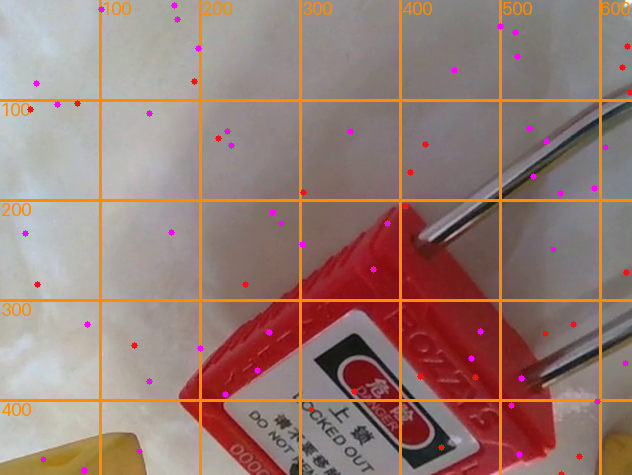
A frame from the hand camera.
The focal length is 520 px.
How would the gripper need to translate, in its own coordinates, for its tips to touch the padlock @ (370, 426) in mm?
0 mm left, then 18 mm up, then 11 mm back.
